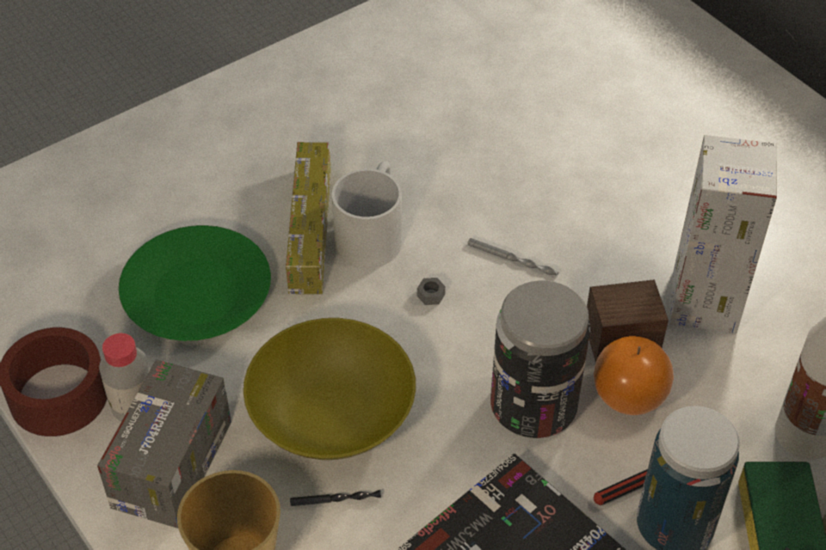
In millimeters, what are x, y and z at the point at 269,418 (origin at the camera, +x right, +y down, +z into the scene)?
(-137, 138, 1318)

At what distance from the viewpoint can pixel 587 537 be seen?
123.1 centimetres

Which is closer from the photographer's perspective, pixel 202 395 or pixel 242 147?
pixel 202 395

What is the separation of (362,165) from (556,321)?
415mm

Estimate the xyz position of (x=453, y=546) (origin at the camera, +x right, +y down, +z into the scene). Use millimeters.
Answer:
(36, 242, 1224)

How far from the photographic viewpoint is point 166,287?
144.3 cm

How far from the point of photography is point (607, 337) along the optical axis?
4.438ft

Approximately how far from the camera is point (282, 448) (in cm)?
126.4

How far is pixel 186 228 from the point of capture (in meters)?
1.474

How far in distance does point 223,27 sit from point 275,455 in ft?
5.742

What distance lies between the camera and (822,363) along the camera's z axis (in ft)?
3.977

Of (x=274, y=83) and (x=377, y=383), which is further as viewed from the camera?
(x=274, y=83)

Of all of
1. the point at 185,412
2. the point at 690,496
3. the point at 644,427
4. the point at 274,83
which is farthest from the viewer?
the point at 274,83

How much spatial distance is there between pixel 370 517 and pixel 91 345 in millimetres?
320

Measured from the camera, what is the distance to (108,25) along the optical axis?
9.514ft

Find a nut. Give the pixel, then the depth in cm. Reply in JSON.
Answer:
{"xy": [431, 285], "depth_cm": 144.3}

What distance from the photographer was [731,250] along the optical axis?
4.328 ft

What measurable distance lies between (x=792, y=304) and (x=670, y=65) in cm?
38.4

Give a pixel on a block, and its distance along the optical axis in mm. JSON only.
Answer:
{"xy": [625, 314], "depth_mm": 1350}
